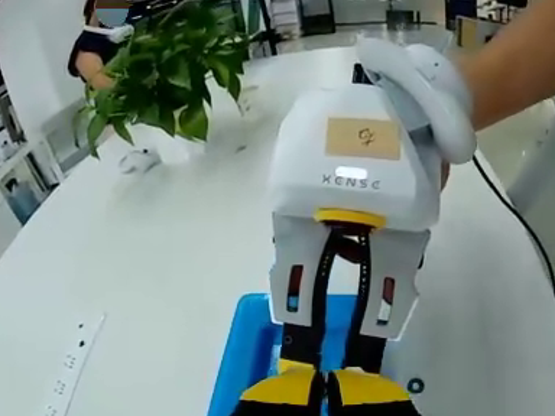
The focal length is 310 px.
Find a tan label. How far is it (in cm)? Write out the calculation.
Position in the image: (350, 136)
Opposite edges: (326, 135), (400, 141)
Span in pixels = √((400 - 326)² + (141 - 135)²) = 74 px
True span ≈ 2.5 cm
Distance from the camera = focal length · true span / span in pixels = 310 · 2.5 / 74 = 10.5 cm
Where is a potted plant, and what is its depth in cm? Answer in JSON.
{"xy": [166, 71], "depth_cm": 41.5}
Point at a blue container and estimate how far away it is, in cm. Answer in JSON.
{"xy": [253, 345], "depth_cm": 27.5}
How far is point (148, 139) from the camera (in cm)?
58.3
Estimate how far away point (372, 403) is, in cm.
8.0
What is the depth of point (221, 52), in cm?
47.6
